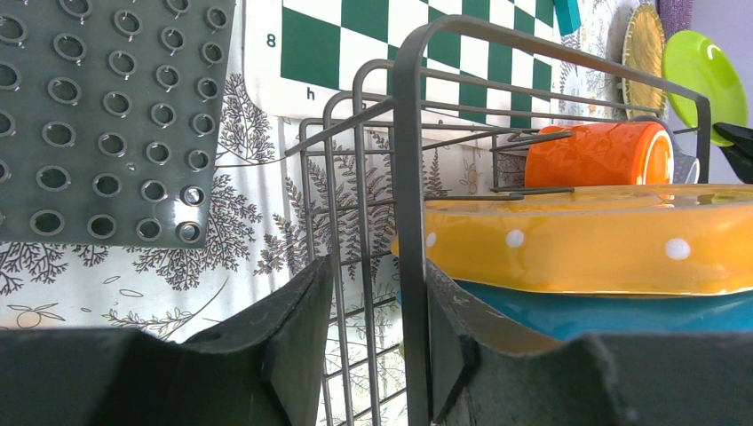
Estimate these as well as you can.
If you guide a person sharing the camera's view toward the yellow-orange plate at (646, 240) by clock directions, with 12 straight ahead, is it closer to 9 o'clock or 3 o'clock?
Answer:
3 o'clock
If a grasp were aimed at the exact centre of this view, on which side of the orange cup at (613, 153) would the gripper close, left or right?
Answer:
Left
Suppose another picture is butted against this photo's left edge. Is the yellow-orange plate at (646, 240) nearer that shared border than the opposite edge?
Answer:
No
